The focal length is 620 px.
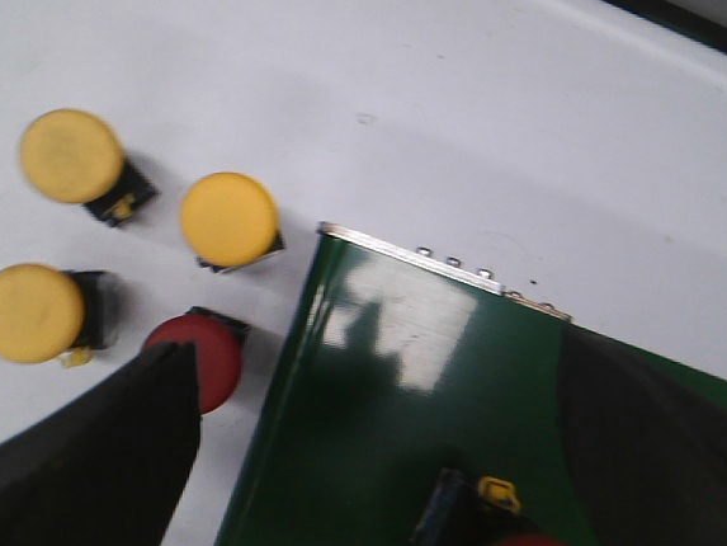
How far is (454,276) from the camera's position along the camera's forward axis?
0.262 meters

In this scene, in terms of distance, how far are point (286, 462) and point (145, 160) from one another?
168 mm

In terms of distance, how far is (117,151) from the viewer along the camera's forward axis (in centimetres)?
24.8

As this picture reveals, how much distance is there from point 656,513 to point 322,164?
267 millimetres

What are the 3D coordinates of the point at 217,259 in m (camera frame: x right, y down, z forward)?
(-0.058, -0.005, 0.248)

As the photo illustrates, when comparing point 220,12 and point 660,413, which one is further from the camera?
point 220,12

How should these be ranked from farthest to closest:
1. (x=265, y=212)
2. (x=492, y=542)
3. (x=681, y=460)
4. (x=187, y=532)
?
(x=187, y=532) > (x=265, y=212) > (x=492, y=542) > (x=681, y=460)

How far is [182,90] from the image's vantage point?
32.2cm

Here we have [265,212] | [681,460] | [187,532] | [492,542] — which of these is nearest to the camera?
[681,460]

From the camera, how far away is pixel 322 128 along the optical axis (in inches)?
12.96

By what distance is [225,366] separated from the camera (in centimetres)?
24.4

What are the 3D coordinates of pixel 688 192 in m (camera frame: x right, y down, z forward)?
(0.185, -0.046, 0.351)

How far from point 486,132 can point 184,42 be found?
168 millimetres

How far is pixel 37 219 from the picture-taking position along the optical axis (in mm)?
311

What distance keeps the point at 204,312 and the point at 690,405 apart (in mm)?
251

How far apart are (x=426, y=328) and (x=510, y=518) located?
79 millimetres

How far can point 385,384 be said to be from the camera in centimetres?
25.7

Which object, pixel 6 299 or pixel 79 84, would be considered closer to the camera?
pixel 6 299

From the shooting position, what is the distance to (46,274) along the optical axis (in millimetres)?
240

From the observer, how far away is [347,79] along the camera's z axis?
332mm

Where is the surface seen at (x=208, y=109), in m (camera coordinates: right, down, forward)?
(-0.081, -0.085, 0.323)

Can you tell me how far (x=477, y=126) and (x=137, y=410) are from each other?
11.16 inches

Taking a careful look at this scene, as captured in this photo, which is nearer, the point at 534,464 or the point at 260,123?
the point at 534,464
